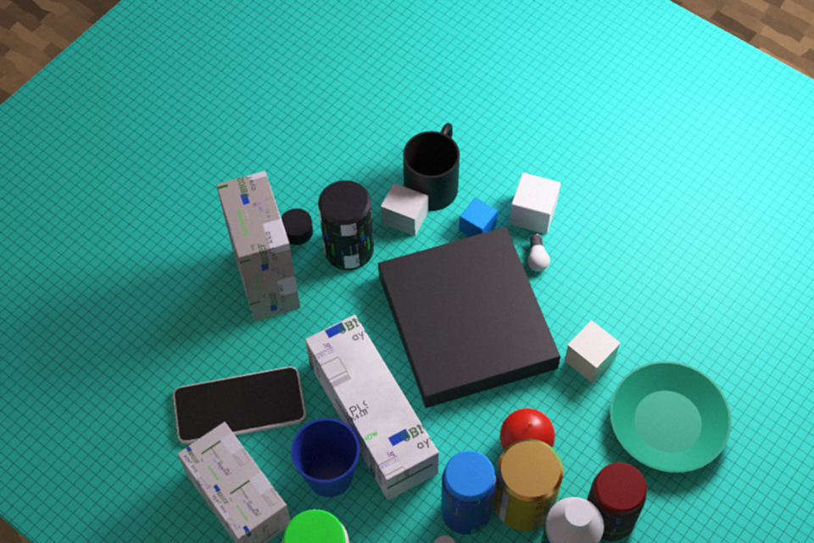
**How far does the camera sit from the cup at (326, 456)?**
1.6 m, roughly.

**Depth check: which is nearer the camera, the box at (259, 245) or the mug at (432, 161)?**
The closer one is the box.

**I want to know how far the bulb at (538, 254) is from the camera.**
The bulb at (538, 254) sits about 1.7 m away.

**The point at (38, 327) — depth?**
Estimated at 1.6 m.

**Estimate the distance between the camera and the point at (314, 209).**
1.7 m from the camera.

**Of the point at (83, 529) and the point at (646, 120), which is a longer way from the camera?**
I'd go with the point at (646, 120).

